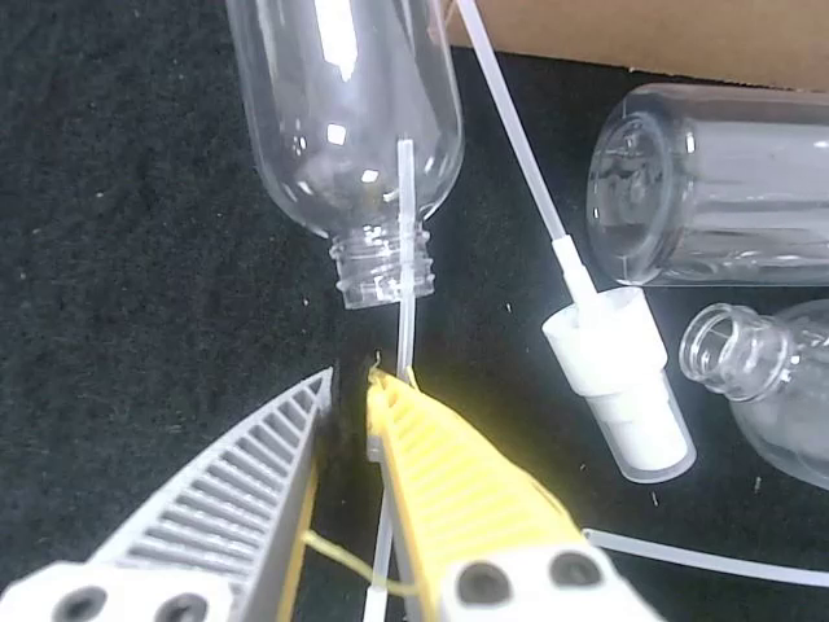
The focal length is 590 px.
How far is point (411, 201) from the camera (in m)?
0.111
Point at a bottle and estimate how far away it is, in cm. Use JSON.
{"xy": [346, 78], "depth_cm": 10.7}
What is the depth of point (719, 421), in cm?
15.2
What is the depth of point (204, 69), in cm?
15.0
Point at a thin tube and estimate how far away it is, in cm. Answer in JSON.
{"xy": [609, 541], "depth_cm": 14.6}
